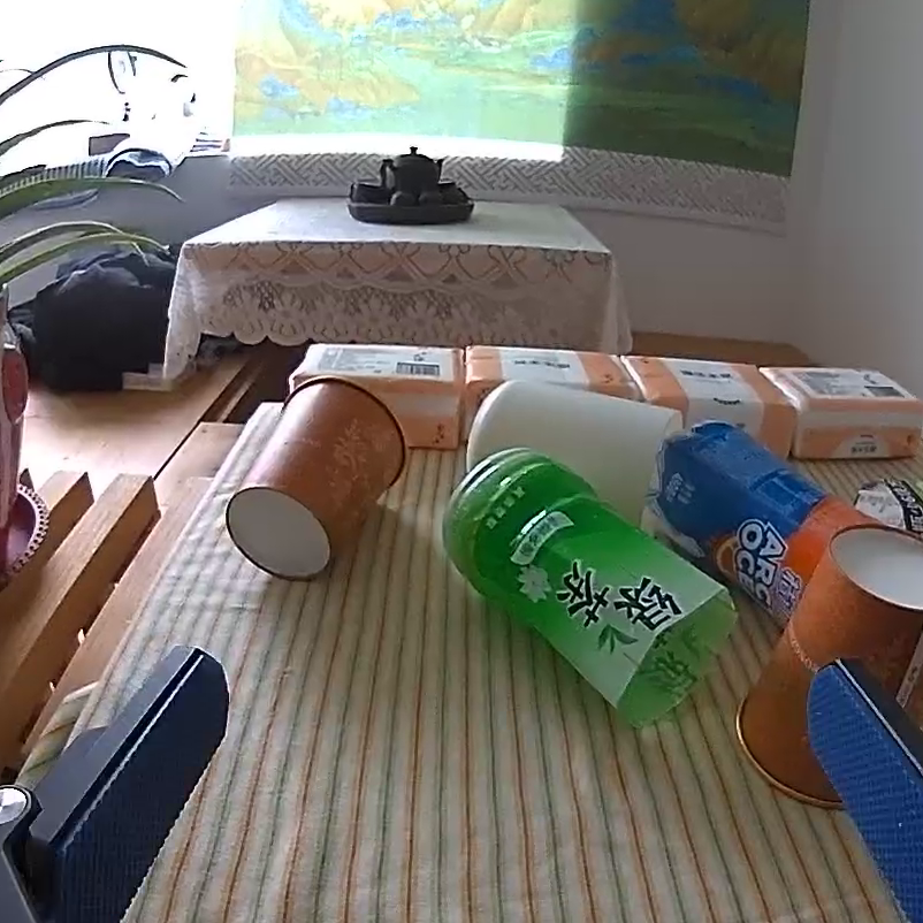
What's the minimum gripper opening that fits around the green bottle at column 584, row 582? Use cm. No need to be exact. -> approx. 6 cm
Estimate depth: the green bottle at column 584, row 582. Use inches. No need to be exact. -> approx. 10 in
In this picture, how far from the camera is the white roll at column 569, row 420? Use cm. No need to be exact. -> approx. 35 cm
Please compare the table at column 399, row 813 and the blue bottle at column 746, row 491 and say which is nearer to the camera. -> the table
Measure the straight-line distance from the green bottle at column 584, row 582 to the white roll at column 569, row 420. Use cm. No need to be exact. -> approx. 12 cm
